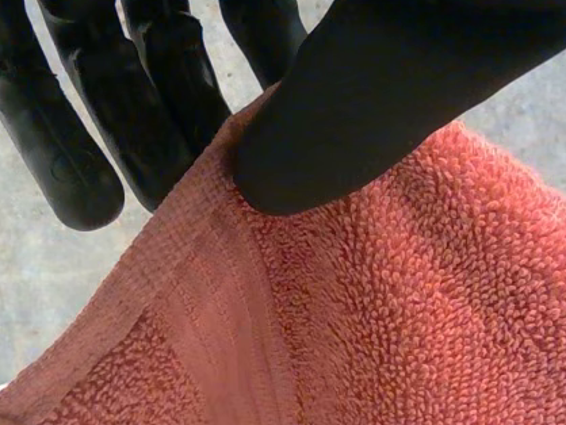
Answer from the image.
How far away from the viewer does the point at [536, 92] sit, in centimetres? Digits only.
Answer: 75.5
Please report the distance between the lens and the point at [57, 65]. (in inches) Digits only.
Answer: 24.2
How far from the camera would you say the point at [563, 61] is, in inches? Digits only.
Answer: 29.8
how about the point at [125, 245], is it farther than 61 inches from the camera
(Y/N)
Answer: N
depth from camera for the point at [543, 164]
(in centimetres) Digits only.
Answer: 77.2
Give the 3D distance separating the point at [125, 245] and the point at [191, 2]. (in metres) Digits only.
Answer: 0.312
